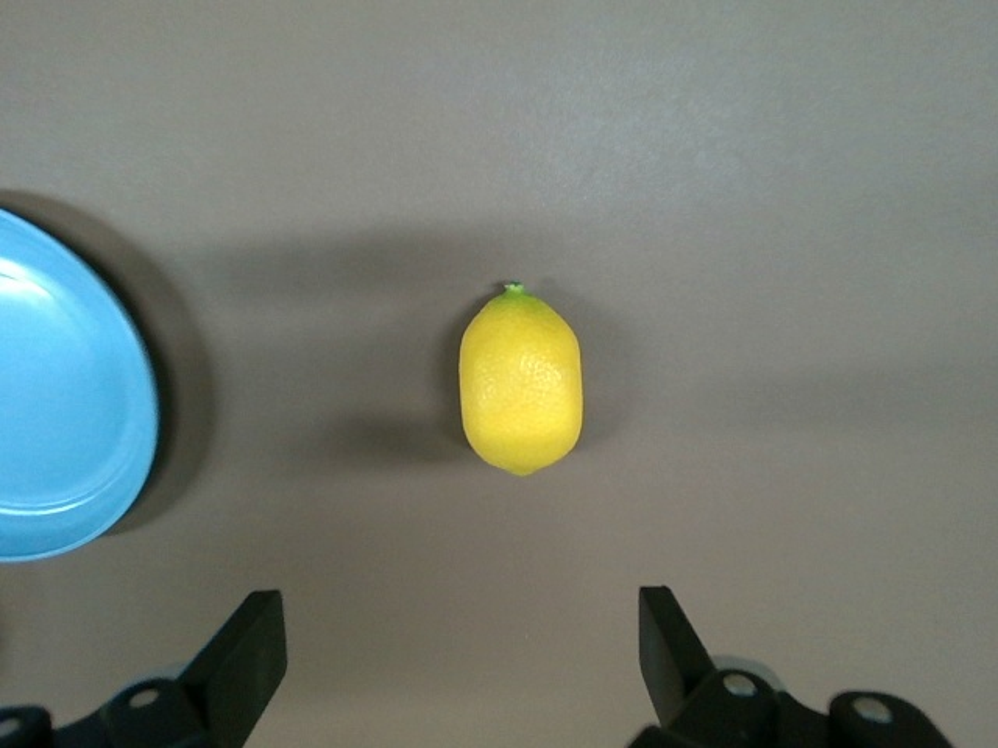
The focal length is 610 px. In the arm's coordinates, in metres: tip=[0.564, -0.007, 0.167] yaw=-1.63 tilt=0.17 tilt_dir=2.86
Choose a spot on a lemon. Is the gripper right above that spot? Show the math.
Lemon: at (521, 359)
Going straight down, the gripper lands at: (485, 435)
Offset right in the picture: about 0.017 m
Offset up in the picture: about 0.036 m
Picture right, in the arm's axes = (cos(yaw), sin(yaw)) = (cos(-1.63), sin(-1.63)) = (-0.059, -0.998)
Picture up, in the arm's axes = (-sin(yaw), cos(yaw)) = (0.998, -0.059)
Move = offset right * picture right + offset up * picture up = 0.017 * (-0.059, -0.998) + 0.036 * (0.998, -0.059) = (0.035, -0.019) m
New position = tip + move = (0.564, -0.007) + (0.035, -0.019) = (0.599, -0.026) m
Length of the move = sqrt(0.035^2 + (-0.019)^2) = 0.040 m
Lined up (within 0.02 m)? 0.040 >= 0.02, so no
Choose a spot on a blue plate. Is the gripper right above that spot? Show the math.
Blue plate: at (78, 381)
Going straight down, the gripper lands at: (485, 435)
Offset right in the picture: about -0.220 m
Offset up in the picture: about 0.015 m
Picture right, in the arm's axes = (cos(yaw), sin(yaw)) = (cos(-1.63), sin(-1.63)) = (-0.059, -0.998)
Picture up, in the arm's axes = (-sin(yaw), cos(yaw)) = (0.998, -0.059)
Move = offset right * picture right + offset up * picture up = -0.220 * (-0.059, -0.998) + 0.015 * (0.998, -0.059) = (0.028, 0.219) m
New position = tip + move = (0.564, -0.007) + (0.028, 0.219) = (0.592, 0.212) m
Length of the move = sqrt(0.028^2 + 0.219^2) = 0.221 m
Lined up (within 0.02 m)? 0.221 >= 0.02, so no
